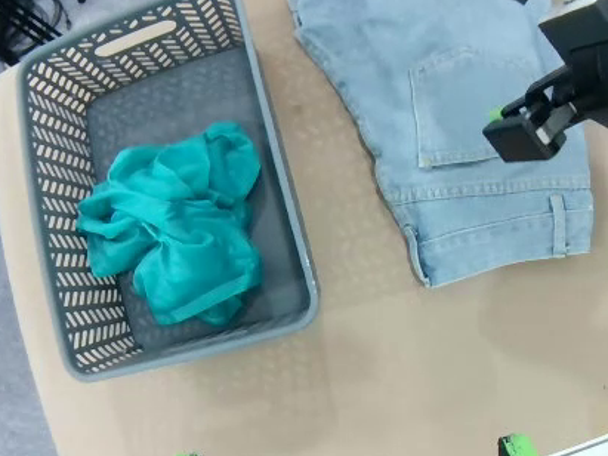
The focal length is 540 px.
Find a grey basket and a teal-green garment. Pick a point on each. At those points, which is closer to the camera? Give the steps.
Grey basket: pixel (150, 76), depth ≈ 52.2 cm
Teal-green garment: pixel (166, 219), depth ≈ 39.7 cm
Depths: 39.7 < 52.2
Closer: teal-green garment
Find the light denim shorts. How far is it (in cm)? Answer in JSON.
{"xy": [419, 39], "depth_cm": 48.7}
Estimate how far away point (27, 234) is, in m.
0.54
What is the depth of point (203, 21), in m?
0.45
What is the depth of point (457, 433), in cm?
51.0
